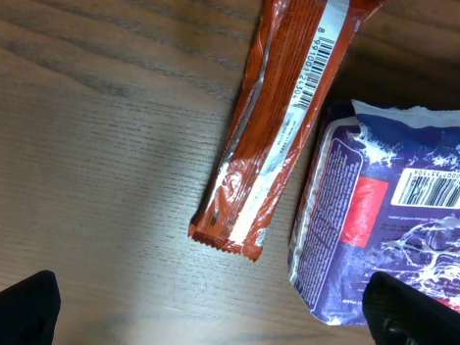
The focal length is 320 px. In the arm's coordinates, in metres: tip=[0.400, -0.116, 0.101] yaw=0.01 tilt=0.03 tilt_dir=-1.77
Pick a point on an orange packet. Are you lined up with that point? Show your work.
Orange packet: pixel (307, 27)
Where the gripper would land: (210, 146)
Gap right in the picture: about 0.041 m
Gap up in the picture: about 0.068 m
Picture right, in the arm's axes = (cos(yaw), sin(yaw)) = (cos(0.01), sin(0.01)) = (1.000, 0.010)
Picture up, in the arm's axes = (-sin(yaw), cos(yaw)) = (-0.010, 1.000)
Move = gap right * picture right + gap up * picture up = 0.041 * (1.000, 0.010) + 0.068 * (-0.010, 1.000) = (0.040, 0.068) m
New position = tip + move = (0.400, -0.116) + (0.040, 0.068) = (0.440, -0.048) m
Length of the move = sqrt(0.040^2 + 0.068^2) = 0.079 m
Lined up (within 0.02 m)? 0.079 >= 0.02, so no
